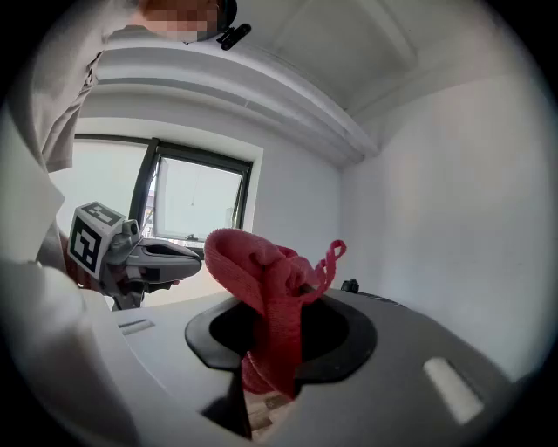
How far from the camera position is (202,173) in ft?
3.78

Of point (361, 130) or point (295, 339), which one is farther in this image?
point (361, 130)

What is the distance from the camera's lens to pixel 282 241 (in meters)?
1.06

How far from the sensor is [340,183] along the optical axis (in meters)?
1.51

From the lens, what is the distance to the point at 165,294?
2.809ft

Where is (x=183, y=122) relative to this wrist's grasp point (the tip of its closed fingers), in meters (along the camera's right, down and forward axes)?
(-0.688, -0.760, 0.588)

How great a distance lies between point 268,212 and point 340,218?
93.3cm

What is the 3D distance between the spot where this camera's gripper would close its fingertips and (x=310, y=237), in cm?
116.3

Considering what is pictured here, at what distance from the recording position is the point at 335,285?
4.550 feet

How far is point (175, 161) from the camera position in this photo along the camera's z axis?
1012 mm

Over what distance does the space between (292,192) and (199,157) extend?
89.8 centimetres

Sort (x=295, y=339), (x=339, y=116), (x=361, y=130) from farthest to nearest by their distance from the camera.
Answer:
(x=361, y=130)
(x=339, y=116)
(x=295, y=339)

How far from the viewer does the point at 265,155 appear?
1013 millimetres

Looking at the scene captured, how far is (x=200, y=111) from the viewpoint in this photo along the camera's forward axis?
748 mm

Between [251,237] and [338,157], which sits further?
[338,157]

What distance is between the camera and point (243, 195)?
119.3cm

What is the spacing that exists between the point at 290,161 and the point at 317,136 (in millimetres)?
346

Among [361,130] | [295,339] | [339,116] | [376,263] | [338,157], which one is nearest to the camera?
[295,339]

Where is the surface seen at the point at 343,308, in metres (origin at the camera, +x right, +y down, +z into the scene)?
(0.036, 0.049, 0.061)

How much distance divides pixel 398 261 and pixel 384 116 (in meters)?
1.45

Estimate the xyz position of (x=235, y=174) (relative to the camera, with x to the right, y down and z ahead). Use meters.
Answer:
(-0.449, -0.475, 1.275)

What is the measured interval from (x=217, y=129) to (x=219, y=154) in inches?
11.27

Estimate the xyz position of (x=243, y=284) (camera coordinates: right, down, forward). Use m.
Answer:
(-0.021, 0.037, 0.070)

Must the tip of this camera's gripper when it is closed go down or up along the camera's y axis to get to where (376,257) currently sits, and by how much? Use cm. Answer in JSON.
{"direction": "down", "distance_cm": 28.2}

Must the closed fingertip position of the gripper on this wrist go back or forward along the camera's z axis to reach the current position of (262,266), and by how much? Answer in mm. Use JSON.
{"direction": "back", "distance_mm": 22}

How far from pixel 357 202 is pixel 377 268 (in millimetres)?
688

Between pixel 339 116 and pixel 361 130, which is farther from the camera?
pixel 361 130
